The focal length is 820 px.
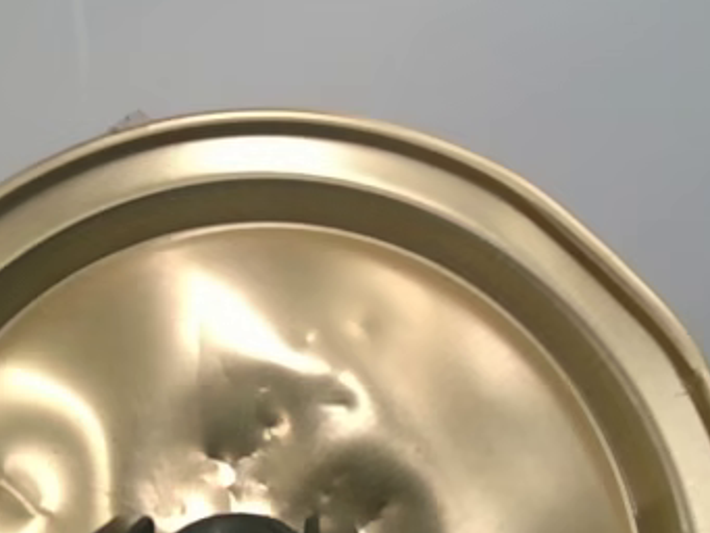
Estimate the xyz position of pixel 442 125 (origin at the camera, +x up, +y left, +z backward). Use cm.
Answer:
(6.7, -4.1, -40.1)

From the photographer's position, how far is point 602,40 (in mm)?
410

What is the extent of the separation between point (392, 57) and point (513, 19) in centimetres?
6.2

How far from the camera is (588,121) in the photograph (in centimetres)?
40.0

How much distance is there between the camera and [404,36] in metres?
0.414

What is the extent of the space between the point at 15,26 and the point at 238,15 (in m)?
0.116

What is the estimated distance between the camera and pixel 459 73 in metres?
0.409

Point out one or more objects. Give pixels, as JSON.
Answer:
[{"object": "lid", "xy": [469, 375]}]

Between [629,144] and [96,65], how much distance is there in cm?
26.5

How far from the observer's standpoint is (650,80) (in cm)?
40.3

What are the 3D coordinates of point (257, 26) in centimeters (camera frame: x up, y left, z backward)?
(12.0, 5.0, -41.7)

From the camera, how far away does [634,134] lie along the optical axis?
397 millimetres

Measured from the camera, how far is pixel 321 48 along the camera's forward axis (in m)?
0.414

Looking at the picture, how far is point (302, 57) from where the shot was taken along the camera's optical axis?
41.3 centimetres
